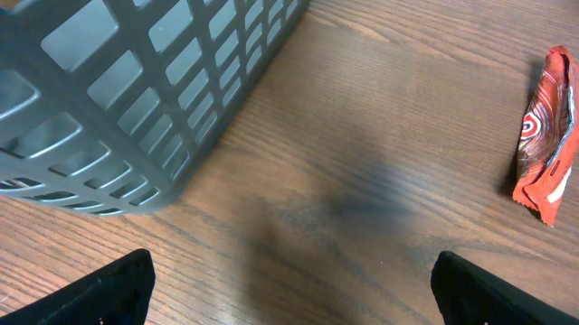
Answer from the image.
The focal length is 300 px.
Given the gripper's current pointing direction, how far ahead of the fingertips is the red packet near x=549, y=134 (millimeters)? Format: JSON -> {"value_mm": 153}
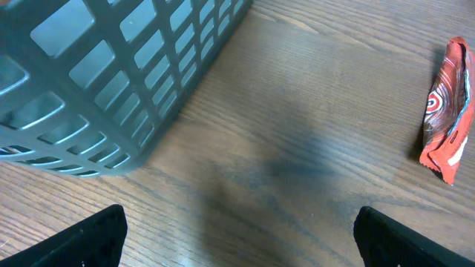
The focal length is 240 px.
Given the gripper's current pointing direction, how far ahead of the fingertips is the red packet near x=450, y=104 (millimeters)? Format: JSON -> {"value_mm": 159}
